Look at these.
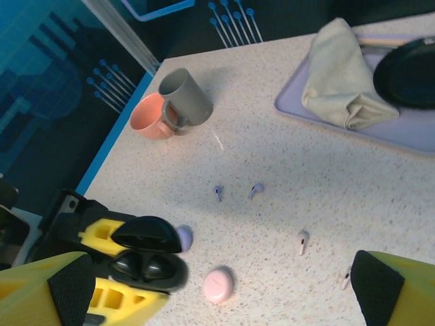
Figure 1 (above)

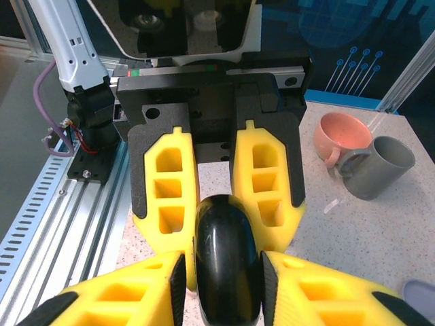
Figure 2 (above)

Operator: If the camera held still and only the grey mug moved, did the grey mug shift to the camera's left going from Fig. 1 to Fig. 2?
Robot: no
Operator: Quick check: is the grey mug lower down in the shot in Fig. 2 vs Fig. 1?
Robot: yes
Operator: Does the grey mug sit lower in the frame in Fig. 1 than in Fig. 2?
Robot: no
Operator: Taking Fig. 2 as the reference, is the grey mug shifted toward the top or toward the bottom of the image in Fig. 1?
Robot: toward the top
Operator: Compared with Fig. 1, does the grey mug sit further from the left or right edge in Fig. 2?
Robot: left
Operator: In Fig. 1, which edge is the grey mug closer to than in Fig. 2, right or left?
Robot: left
